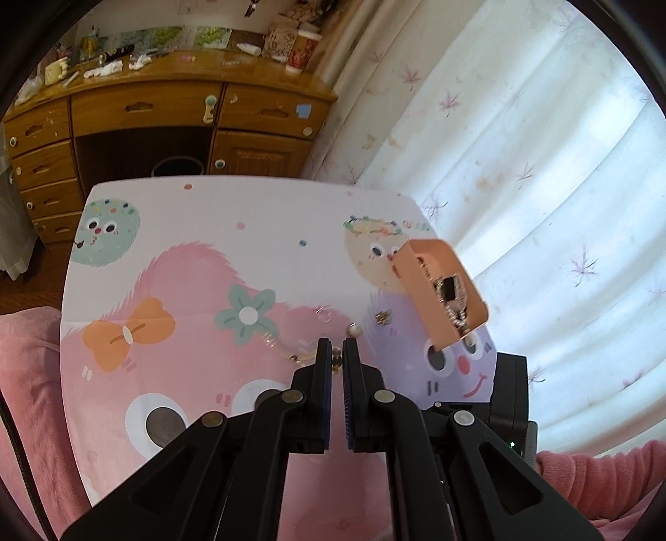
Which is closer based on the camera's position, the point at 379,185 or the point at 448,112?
the point at 448,112

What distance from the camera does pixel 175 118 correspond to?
1.685 feet

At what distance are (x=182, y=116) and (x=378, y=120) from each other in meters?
0.543

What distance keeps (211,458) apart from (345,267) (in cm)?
32.7

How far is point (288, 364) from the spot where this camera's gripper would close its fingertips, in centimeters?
14.6

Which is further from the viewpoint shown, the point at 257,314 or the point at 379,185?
the point at 379,185

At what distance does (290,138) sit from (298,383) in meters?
0.828

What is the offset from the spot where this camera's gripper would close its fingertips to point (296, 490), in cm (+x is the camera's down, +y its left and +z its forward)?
(16.8, 3.4, 5.7)

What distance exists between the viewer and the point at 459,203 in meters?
0.467

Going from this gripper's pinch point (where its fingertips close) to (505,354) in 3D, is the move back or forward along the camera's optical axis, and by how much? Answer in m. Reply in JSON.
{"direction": "forward", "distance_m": 0.036}

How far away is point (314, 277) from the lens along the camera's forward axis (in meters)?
0.333

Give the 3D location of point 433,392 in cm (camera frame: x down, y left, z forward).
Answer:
(15.4, -14.2, 31.5)

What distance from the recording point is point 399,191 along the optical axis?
1.933 feet

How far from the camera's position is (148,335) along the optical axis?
206mm

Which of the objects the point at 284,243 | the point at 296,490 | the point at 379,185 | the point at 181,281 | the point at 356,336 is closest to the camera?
the point at 296,490

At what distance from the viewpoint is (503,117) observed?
0.328m

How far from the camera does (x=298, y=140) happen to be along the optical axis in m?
0.752

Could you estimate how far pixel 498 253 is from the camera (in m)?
0.469

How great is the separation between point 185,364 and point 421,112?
0.586 meters

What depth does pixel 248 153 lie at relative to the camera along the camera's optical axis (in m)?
0.731

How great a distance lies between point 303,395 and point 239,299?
215 millimetres

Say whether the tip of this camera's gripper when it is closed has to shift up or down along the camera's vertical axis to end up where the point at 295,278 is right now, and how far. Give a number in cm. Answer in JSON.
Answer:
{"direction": "up", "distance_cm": 3.9}

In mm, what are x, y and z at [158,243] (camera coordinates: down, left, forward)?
(-48, 212, 259)

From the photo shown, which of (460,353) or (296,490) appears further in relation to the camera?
(460,353)

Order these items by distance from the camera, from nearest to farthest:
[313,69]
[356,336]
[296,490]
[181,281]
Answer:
[296,490] → [181,281] → [356,336] → [313,69]

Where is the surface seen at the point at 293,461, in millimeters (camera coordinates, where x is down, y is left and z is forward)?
(175, 37, 204)

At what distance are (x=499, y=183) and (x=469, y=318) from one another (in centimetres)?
26.1
